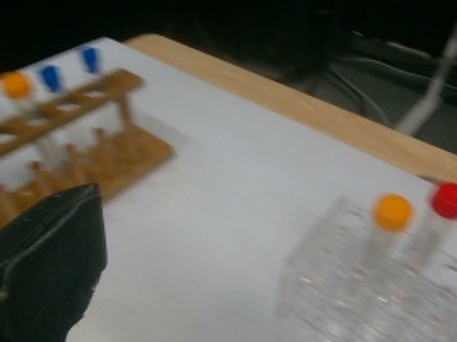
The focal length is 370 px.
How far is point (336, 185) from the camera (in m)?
0.391
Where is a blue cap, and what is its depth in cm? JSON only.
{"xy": [89, 53], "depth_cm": 32.5}
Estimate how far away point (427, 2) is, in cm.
185.9
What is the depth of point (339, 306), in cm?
22.0
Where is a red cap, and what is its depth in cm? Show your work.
Position in the image: (449, 199)
Edge pixels: (451, 183), (451, 218)
Apparent size = 218 - 183 = 35 px
Real size ≈ 2.0 cm
Distance = focal length × real size / apparent size = 370 × 2.0 / 35 = 21.1 cm
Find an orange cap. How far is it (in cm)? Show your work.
Position in the image: (392, 211)
Edge pixels: (375, 204), (407, 220)
Apparent size = √((407 - 375)² + (220 - 204)²) = 36 px
Real size ≈ 1.9 cm
Distance = focal length × real size / apparent size = 370 × 1.9 / 36 = 19.5 cm
